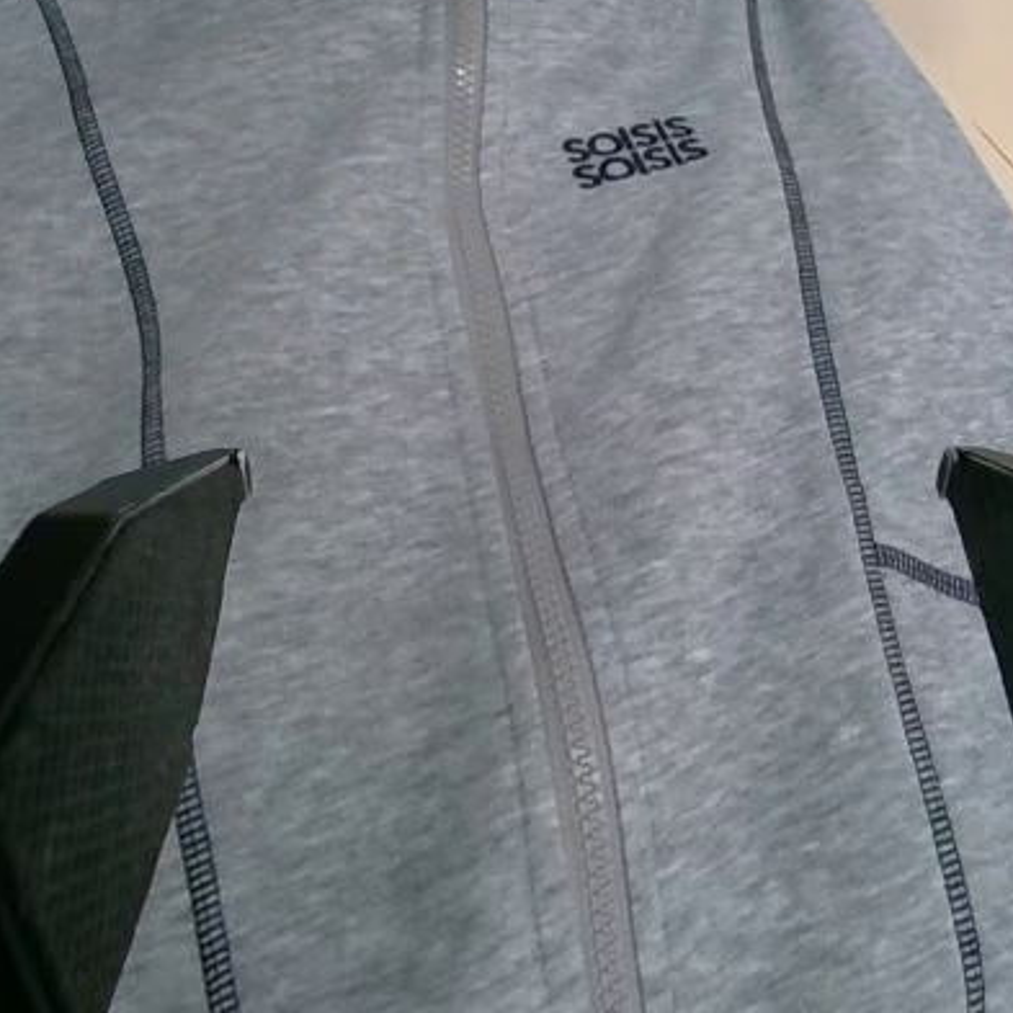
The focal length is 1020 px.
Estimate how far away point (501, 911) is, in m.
0.191
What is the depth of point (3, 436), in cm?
24.0
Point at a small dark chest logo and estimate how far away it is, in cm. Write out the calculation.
Location: (635, 161)
Endpoints: (569, 165), (698, 136)
Apparent size = √((698 − 569)² + (165 − 136)²) = 132 px
Physical size ≈ 4.1 cm
Distance = focal length × physical size / apparent size = 1020 × 4.1 / 132 = 31.7 cm
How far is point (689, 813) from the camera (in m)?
0.207
